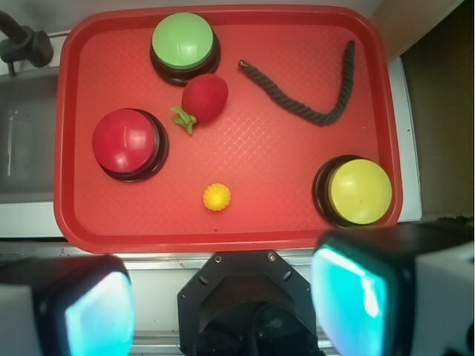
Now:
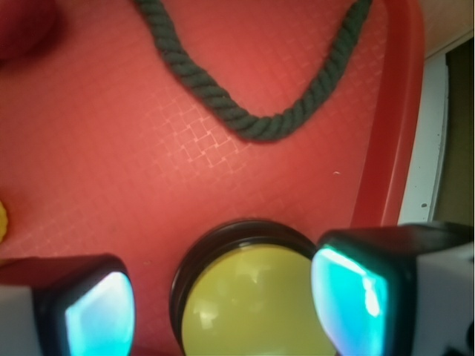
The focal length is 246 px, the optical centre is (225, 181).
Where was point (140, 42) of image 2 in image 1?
[262, 97]
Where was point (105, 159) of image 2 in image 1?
[266, 152]
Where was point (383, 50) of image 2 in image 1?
[366, 65]
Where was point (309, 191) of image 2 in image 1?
[355, 139]
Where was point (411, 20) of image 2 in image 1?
[375, 47]
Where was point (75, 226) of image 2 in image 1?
[263, 185]
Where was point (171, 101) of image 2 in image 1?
[284, 119]
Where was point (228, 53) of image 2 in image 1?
[301, 90]
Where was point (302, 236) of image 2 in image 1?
[360, 157]
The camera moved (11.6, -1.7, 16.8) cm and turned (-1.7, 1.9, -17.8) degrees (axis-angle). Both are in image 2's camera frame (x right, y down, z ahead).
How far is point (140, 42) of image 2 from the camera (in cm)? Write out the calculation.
Match in image 1: (262, 97)
Lens distortion: too large to triangulate
Estimated depth ≈ 13.6 cm
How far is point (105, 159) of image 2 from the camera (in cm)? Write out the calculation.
Match in image 1: (266, 152)
Lens distortion: small
Without the rotation = (266, 152) rotated by (1.7, -1.9, 17.8) degrees = (266, 158)
Parallax in x = 266 - 105 = 161 px
Pixels from centre = 266 - 225 = 41 px
Depth = (focal length * move right - pixels from centre * move ahead) / parallax = (246 * 11.6 - 41 * 16.8) / 161 = (2853.6 - 688.8) / 161 = 2164.8 / 161 = 13.4 cm
